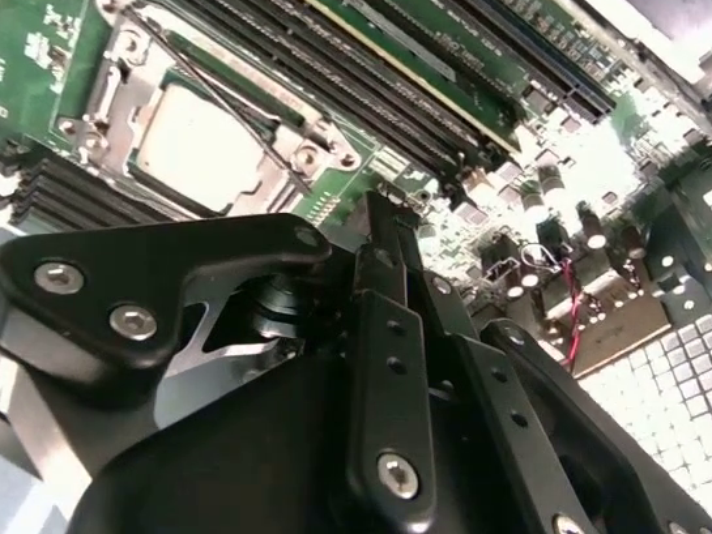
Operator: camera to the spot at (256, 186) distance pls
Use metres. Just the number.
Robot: 0.195
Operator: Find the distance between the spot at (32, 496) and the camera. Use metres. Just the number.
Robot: 0.178
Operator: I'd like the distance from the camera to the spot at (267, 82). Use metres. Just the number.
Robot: 0.172
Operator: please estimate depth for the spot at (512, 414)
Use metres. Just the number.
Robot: 0.085
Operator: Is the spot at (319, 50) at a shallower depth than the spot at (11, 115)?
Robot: Yes.
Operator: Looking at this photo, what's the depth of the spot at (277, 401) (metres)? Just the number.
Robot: 0.076
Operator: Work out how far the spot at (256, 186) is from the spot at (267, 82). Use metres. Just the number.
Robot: 0.040
